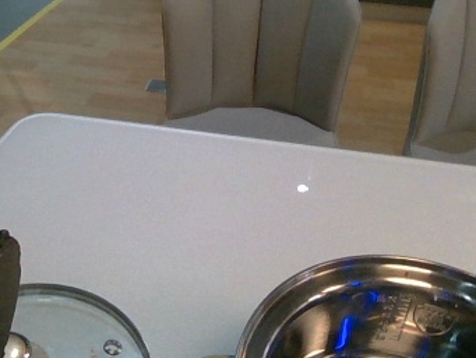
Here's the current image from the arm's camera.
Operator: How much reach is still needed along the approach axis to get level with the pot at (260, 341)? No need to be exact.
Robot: 0.16 meters
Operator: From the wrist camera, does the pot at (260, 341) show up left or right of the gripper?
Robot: right
